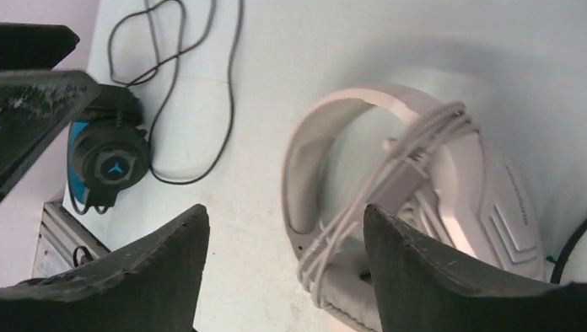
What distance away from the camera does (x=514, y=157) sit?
0.263 m

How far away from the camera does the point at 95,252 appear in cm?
61.6

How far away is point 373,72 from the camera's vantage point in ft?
1.079

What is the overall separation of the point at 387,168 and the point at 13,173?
0.626 feet

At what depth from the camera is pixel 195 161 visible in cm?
46.9

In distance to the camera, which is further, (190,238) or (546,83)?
(546,83)

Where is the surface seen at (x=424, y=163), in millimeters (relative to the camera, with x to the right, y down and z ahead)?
(74, -1, 207)

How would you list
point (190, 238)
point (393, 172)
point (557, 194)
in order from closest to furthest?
point (190, 238) → point (393, 172) → point (557, 194)

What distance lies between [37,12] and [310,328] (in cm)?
70.5

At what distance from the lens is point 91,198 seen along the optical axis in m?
0.499

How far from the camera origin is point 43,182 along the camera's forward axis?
0.733 metres

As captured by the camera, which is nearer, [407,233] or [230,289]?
[407,233]

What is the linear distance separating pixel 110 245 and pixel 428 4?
568mm

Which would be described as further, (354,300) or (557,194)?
(557,194)

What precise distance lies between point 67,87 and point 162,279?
0.109m

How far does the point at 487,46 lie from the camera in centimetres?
27.5

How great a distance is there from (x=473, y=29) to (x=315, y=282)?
0.227 meters

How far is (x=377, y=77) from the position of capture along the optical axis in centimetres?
32.6

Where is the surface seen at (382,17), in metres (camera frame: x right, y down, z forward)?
(0.079, -0.133, 0.325)

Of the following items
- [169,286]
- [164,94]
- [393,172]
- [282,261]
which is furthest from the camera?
[164,94]

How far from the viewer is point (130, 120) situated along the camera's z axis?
50.0 centimetres

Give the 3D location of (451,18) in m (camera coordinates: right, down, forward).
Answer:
(0.126, -0.117, 0.290)

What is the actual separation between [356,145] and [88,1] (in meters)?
0.651
